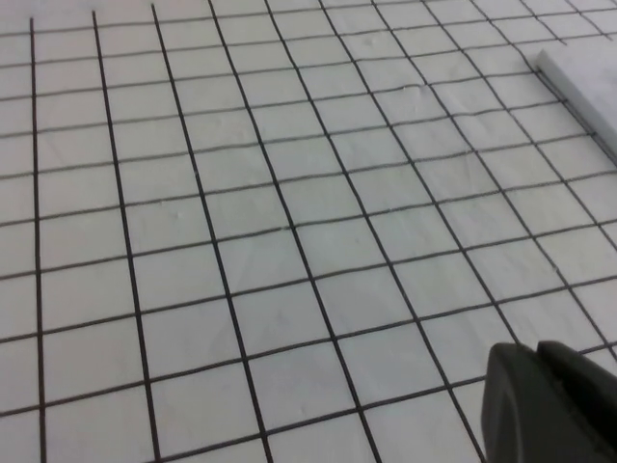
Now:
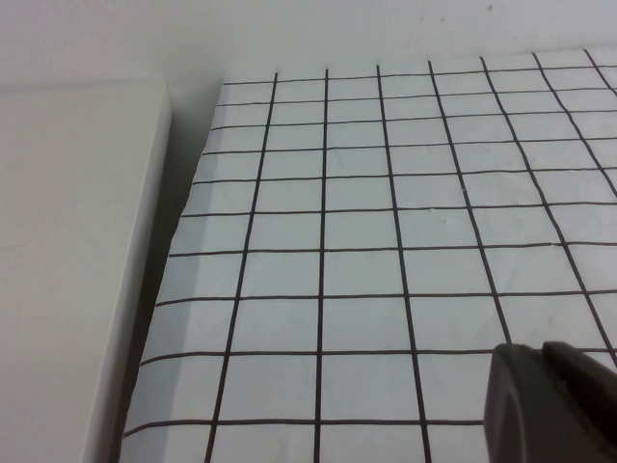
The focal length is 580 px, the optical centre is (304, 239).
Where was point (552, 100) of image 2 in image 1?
[281, 54]
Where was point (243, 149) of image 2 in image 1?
out of view
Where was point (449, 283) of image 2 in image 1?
[183, 291]
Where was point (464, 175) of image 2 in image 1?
[195, 154]
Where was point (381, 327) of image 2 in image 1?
[110, 360]
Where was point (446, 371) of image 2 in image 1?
[181, 399]
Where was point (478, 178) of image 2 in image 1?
[210, 157]
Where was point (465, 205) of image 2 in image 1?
[197, 192]
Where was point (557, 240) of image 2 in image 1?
[286, 223]
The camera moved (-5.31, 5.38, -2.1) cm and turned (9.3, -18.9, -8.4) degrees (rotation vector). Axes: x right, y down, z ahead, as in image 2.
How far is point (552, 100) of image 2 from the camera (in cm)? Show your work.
Match in image 1: (281, 54)
Lens distortion: small
Corrected for the turn = (281, 54) rotated by (-9.3, 18.9, 8.4) degrees = (495, 160)
Shift in y = 160 - 100 = 60 px
Pixels from centre = 160 - 239 = -79 px
Depth = (focal length * move down - pixels from centre * move ahead) / shift = (580 * 5.38 - (-79) * (-2.1)) / 60 = (3120.4 - 165.9) / 60 = 2954.5 / 60 = 49.2 cm
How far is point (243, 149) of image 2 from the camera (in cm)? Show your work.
Match in image 1: out of view, so can't triangulate
Estimated depth: about 51.1 cm
